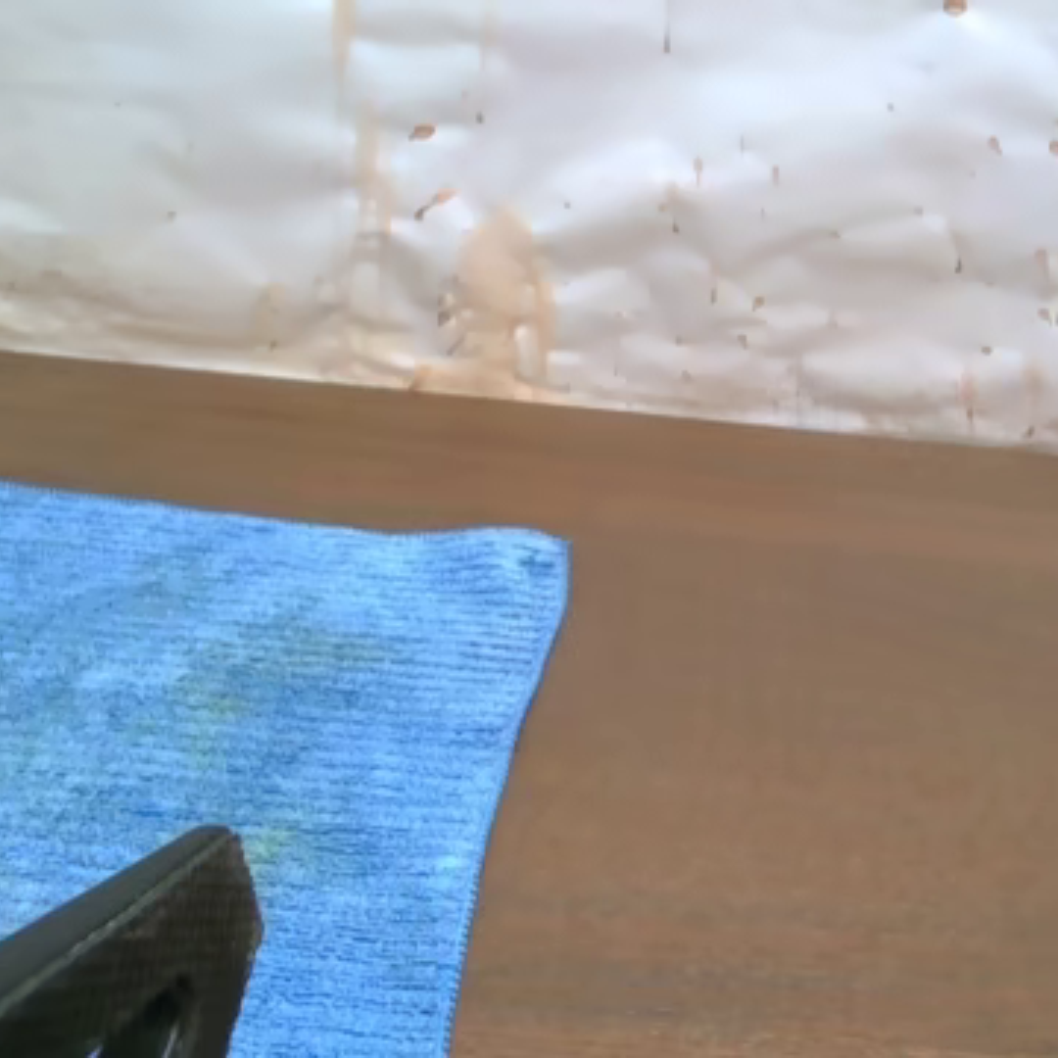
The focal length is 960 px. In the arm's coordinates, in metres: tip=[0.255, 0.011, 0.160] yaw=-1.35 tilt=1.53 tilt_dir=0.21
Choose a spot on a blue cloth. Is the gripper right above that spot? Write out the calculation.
Blue cloth: pixel (101, 674)
Going straight down, the gripper lands: below the picture
Gap right in the picture: about -0.208 m
Gap up in the picture: about 0.208 m
Picture right, in the arm's axes = (cos(yaw), sin(yaw)) = (cos(-1.35), sin(-1.35)) = (0.219, -0.976)
Picture up, in the arm's axes = (-sin(yaw), cos(yaw)) = (0.976, 0.219)
Move = gap right * picture right + gap up * picture up = -0.208 * (0.219, -0.976) + 0.208 * (0.976, 0.219) = (0.157, 0.249) m
Goal = tip + move = (0.255, 0.011) + (0.157, 0.249) = (0.412, 0.260) m
Distance to move = sqrt(0.157^2 + 0.249^2) = 0.294 m
Lined up (within 0.02 m)? 0.294 >= 0.02, so no
